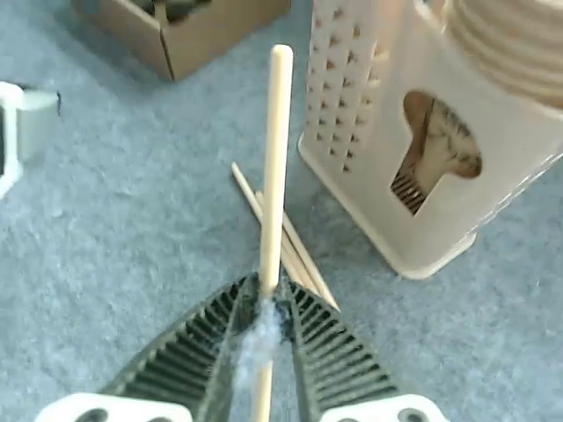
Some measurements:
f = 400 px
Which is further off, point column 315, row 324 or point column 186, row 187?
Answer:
Looks like point column 186, row 187.
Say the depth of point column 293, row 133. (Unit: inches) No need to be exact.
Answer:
Its depth is about 13 in.
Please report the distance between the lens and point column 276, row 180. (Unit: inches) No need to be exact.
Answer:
Approximately 5 in.
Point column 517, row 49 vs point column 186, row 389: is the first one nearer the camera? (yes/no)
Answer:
no
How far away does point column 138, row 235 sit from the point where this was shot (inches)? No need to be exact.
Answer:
About 11 in.
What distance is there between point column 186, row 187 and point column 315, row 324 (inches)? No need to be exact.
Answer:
Looks like 8 in.
